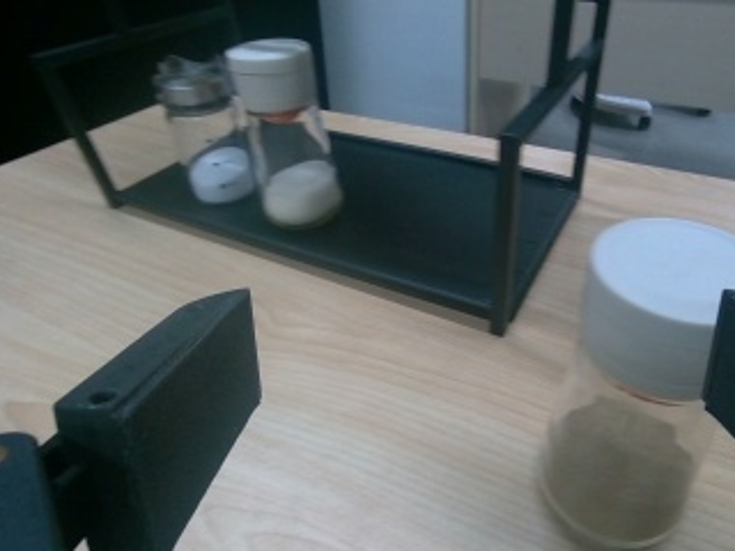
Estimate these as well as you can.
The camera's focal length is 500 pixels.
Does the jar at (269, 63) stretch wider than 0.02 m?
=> Yes
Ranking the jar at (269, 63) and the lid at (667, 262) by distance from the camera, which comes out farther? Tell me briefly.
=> The farther one is the jar.
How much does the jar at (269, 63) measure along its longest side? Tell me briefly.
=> Roughly 0.137 m at its longest.
